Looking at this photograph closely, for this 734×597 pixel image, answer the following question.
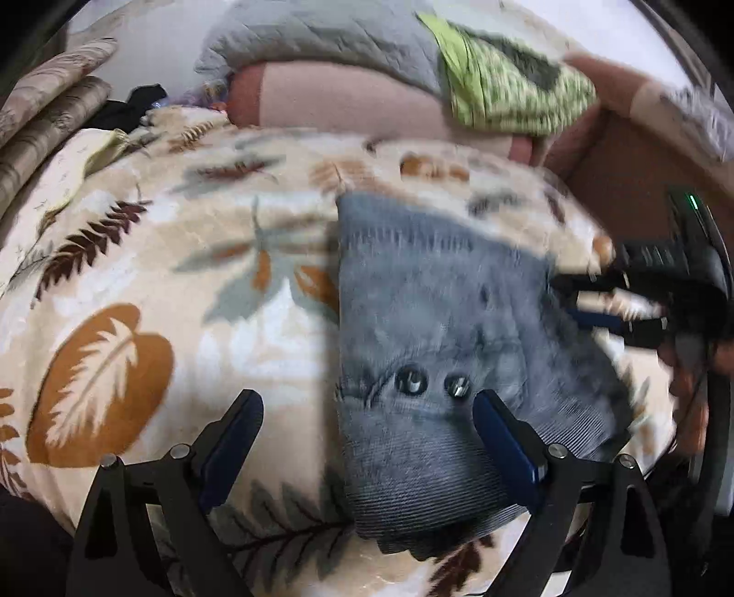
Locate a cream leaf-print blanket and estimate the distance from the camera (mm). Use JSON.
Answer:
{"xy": [137, 285], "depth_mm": 166}

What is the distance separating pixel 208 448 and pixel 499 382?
12.5 cm

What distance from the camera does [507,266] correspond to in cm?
18.1

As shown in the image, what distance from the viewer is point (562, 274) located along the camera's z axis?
17.2 centimetres

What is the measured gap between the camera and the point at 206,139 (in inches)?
15.46

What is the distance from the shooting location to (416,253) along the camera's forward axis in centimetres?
16.3

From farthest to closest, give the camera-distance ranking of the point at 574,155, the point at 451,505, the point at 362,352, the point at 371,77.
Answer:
the point at 574,155 > the point at 371,77 > the point at 362,352 > the point at 451,505

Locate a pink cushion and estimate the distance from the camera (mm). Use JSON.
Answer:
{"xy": [344, 101], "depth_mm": 484}

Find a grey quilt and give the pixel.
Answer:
[320,41]

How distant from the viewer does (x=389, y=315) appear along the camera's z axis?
134 mm

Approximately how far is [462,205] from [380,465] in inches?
13.27

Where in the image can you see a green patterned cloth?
(504, 82)

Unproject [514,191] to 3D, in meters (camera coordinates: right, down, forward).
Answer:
(0.267, -0.222, 0.421)

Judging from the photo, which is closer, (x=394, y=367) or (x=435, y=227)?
(x=394, y=367)

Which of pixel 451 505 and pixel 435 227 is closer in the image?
pixel 451 505

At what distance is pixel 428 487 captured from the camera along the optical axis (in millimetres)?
86

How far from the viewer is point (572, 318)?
0.163 metres

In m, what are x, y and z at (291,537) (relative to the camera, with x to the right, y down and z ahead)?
(-0.035, 0.105, 0.099)

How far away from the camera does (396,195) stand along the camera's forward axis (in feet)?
1.045

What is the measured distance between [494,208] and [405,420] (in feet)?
1.149

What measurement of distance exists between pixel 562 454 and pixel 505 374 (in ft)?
0.220
